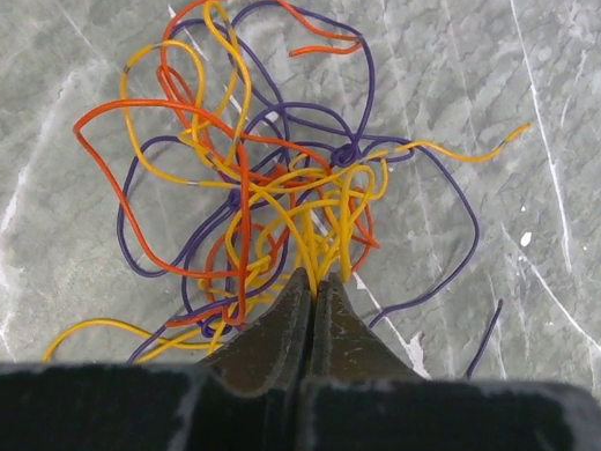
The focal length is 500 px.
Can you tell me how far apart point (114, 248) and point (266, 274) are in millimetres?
62

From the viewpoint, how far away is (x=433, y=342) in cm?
23.6

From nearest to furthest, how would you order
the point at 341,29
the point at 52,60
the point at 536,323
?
1. the point at 52,60
2. the point at 341,29
3. the point at 536,323

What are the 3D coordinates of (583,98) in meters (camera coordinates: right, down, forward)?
(0.154, -0.069, 0.258)

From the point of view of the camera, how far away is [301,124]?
8.79 inches

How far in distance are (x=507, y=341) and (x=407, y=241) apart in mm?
76

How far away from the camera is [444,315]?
0.24m

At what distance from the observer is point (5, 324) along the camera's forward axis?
0.646ft

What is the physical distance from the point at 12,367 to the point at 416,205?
0.700ft

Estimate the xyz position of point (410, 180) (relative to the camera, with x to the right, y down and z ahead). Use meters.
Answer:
(0.053, -0.021, 0.234)

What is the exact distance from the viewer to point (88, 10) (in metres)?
0.20

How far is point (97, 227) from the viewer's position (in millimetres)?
205

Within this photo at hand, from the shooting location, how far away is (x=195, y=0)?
0.702 feet

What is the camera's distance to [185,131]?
0.21m

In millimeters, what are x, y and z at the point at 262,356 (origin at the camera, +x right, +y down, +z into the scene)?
(-6, 22, 85)

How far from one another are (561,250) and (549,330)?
4.2cm

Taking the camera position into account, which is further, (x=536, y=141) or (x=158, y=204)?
(x=536, y=141)

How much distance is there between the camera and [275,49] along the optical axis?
0.22m

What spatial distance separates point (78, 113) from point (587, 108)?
9.87 inches

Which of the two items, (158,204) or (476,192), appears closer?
(158,204)

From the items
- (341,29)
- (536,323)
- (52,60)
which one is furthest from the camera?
(536,323)

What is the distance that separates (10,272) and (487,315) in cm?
20.9

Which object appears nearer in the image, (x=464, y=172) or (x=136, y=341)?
(x=136, y=341)
